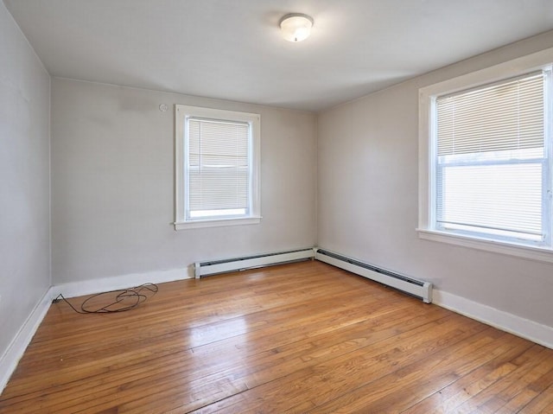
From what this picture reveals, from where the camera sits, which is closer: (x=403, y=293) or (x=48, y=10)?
(x=48, y=10)

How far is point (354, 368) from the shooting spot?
2027 millimetres

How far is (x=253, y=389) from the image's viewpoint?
5.97 feet

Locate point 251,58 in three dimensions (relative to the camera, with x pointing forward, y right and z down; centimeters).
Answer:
(276, -23, -138)

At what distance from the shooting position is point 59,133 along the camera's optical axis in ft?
10.6

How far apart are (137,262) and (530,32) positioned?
442cm

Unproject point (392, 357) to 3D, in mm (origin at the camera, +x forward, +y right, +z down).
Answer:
(2158, 845, 1094)

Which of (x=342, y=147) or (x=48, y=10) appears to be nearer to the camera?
(x=48, y=10)

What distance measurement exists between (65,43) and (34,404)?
2.62 metres

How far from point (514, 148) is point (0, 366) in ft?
13.3

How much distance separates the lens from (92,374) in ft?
6.44

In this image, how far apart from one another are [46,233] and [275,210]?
9.31ft

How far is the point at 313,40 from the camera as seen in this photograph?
2.43 meters

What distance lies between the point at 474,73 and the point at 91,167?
4.06 meters

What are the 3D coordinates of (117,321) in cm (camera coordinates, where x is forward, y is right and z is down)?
(274, -147, 105)

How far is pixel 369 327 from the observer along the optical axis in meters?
2.62

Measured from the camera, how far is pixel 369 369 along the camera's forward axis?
6.62ft

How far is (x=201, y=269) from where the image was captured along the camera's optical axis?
394 centimetres

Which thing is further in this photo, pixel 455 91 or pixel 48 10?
pixel 455 91

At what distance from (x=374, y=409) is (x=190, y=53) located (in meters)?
2.99

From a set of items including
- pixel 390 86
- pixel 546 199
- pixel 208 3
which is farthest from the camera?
pixel 390 86

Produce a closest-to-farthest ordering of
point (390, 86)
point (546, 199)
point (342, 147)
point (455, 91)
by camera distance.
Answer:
point (546, 199) → point (455, 91) → point (390, 86) → point (342, 147)

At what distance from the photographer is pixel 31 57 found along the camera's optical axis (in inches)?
100
